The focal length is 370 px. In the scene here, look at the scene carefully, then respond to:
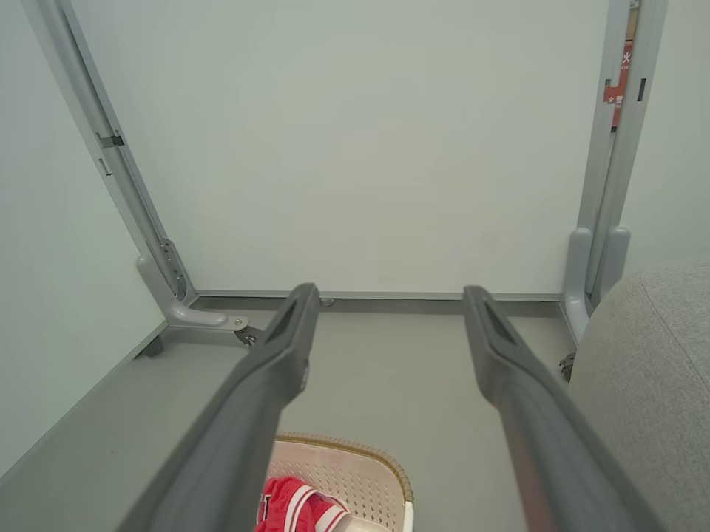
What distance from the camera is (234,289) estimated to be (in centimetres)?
98.4

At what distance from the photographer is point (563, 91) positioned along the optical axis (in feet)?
1.879

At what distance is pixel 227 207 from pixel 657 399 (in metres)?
0.828

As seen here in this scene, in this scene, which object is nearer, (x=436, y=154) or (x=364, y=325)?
(x=436, y=154)

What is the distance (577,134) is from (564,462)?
69.3cm

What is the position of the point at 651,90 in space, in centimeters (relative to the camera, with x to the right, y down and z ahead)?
(47.5, -28.2, 53.7)

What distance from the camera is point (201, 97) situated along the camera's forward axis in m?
0.733

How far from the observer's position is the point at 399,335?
33.19 inches

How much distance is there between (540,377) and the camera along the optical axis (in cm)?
7.4

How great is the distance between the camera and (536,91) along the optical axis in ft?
1.910

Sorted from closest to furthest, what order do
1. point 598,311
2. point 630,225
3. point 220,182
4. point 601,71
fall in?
point 598,311 → point 601,71 → point 630,225 → point 220,182

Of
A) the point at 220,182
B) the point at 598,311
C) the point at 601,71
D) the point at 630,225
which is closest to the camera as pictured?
the point at 598,311

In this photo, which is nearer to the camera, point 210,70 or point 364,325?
point 210,70

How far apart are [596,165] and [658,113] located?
11.7 centimetres

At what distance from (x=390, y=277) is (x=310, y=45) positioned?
1.606 feet

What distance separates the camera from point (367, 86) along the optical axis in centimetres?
64.7

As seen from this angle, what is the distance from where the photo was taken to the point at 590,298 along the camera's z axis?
0.720 metres

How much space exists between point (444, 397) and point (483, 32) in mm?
633

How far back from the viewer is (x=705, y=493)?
0.699 feet

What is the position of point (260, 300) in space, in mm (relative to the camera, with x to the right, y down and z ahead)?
(-270, 100, 1067)

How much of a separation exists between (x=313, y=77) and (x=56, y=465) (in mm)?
873

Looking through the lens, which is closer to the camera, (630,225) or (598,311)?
(598,311)

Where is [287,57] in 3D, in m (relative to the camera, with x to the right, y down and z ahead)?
(-0.121, -0.377, 0.655)
